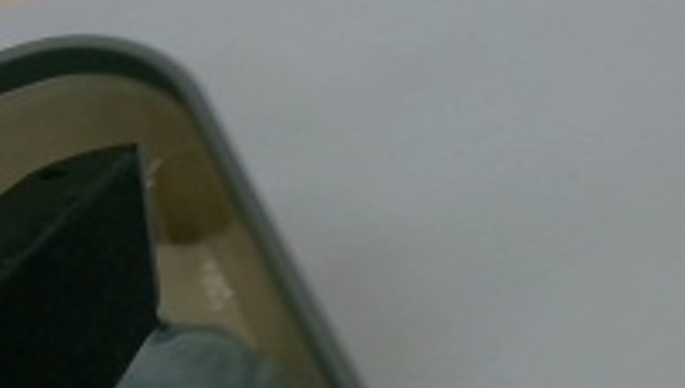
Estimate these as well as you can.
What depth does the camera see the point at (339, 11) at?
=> 343mm.
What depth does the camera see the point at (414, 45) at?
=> 330mm.
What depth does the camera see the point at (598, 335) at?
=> 258mm.
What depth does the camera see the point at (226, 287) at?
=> 271mm.
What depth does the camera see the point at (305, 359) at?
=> 252mm.
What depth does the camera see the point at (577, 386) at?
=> 249mm.
